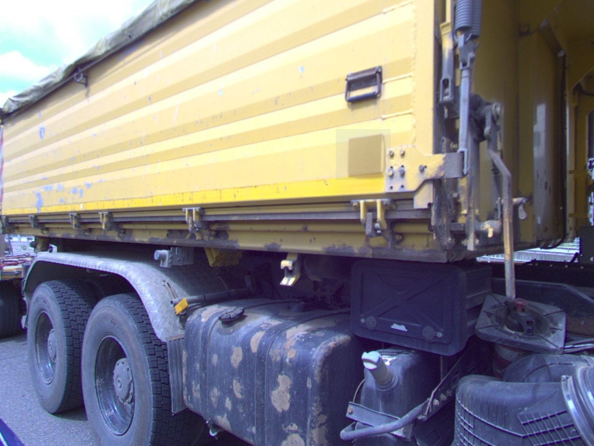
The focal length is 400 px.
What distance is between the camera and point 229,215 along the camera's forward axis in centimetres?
157

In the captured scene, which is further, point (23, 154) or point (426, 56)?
point (23, 154)

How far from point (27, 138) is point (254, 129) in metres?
2.65

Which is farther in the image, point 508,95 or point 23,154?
point 23,154

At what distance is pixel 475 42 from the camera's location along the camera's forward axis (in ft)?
3.26

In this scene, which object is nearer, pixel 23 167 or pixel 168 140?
pixel 168 140

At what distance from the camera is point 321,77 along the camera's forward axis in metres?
1.37

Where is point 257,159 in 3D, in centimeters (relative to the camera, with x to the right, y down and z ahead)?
(-19, -29, 190)

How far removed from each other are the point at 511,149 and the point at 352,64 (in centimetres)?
56

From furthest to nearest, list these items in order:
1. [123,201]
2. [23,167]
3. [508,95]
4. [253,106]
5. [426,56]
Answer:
[23,167], [123,201], [253,106], [508,95], [426,56]

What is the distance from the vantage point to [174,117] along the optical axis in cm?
164

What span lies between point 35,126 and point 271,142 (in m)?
2.50

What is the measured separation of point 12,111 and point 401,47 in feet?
13.8

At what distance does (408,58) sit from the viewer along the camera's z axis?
3.75 feet

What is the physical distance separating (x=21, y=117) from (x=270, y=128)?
297cm

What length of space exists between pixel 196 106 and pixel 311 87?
500 mm

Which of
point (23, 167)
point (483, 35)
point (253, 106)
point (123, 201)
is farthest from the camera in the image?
point (23, 167)

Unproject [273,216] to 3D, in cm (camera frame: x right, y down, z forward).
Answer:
(-9, -2, 152)

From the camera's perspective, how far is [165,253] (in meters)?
2.83

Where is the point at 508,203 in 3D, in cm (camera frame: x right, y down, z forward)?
(53, -5, 99)

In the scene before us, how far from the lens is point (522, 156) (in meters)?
1.20

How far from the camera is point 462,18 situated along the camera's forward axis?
3.35 ft

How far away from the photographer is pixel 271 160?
154 centimetres
